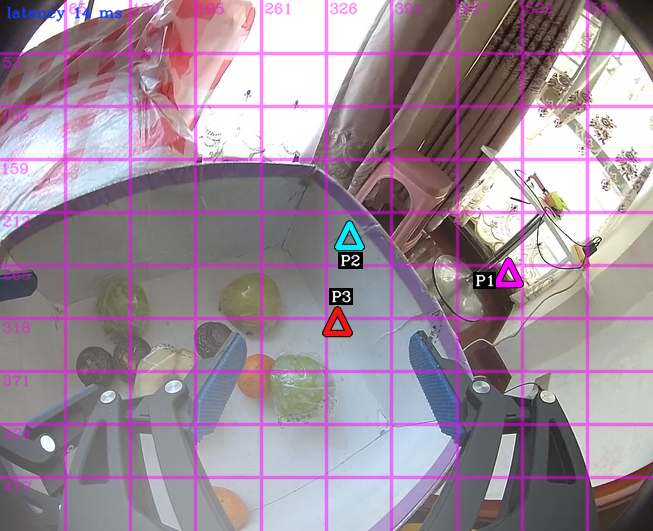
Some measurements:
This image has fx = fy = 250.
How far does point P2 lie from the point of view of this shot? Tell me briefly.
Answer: About 21.2 cm.
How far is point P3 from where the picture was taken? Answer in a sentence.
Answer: It's roughly 25.1 cm from the lens.
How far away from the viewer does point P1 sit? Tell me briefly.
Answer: Around 132.6 cm.
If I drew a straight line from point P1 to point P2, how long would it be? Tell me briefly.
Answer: roughly 160.0 cm
